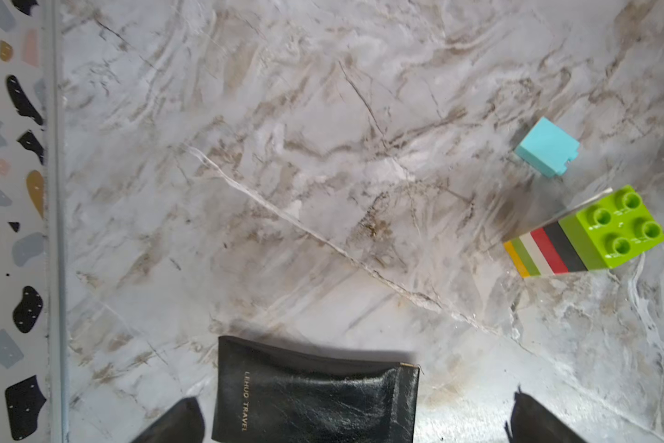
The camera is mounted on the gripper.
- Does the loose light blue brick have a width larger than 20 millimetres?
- Yes
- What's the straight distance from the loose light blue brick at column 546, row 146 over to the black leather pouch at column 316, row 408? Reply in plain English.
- Close to 292 millimetres.
